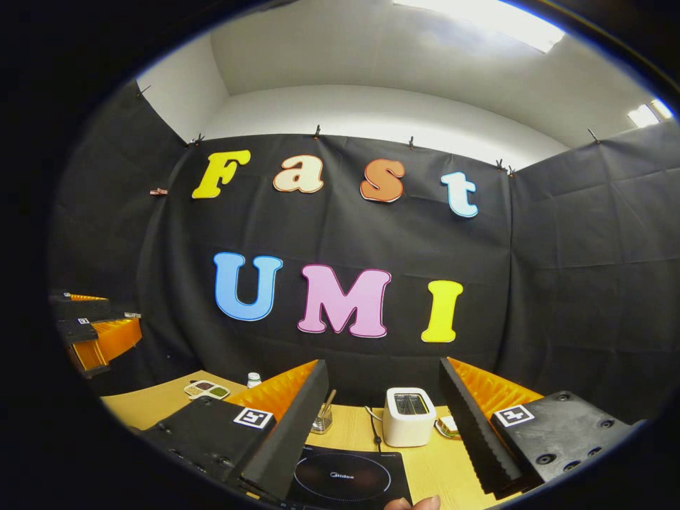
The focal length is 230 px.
The camera sees the point at (458, 304) at a depth of eighty-seven centimetres.
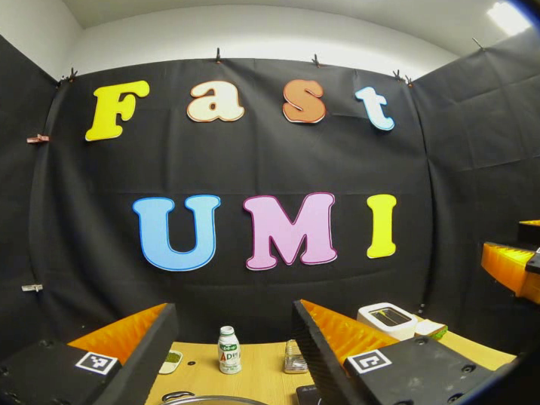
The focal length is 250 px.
The camera sees the point at (78, 216) at a depth of seventy-four centimetres.
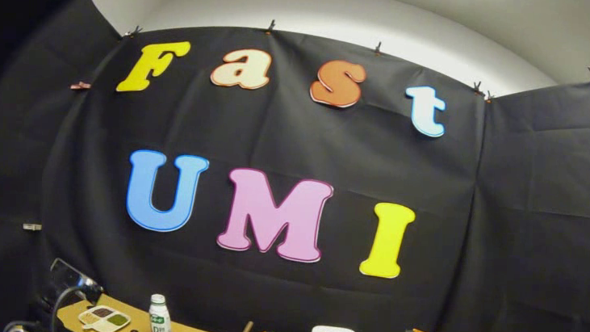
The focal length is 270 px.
The camera sees the point at (212, 107) at a depth of ninety-eight centimetres.
